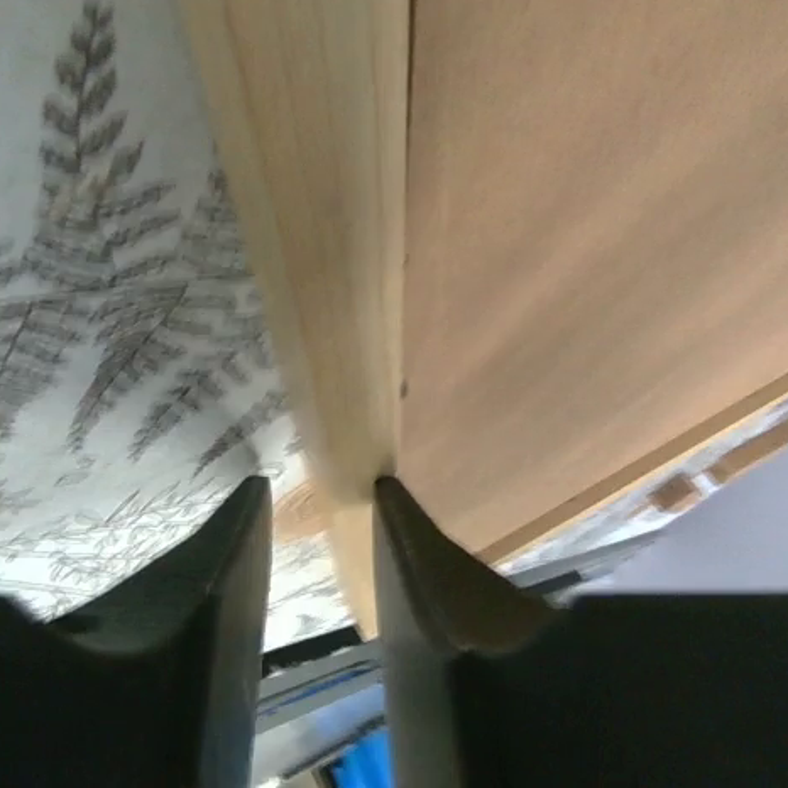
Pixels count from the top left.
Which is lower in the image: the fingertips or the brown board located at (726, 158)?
In the image, the fingertips appear lower than the brown board located at (726, 158).
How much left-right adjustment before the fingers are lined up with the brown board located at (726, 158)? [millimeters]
Best guess: 74mm to the right.
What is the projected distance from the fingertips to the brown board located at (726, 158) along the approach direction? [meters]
0.036m from the fingertips.
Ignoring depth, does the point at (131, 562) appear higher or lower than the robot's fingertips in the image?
In the image, the point at (131, 562) appears lower than the robot's fingertips.
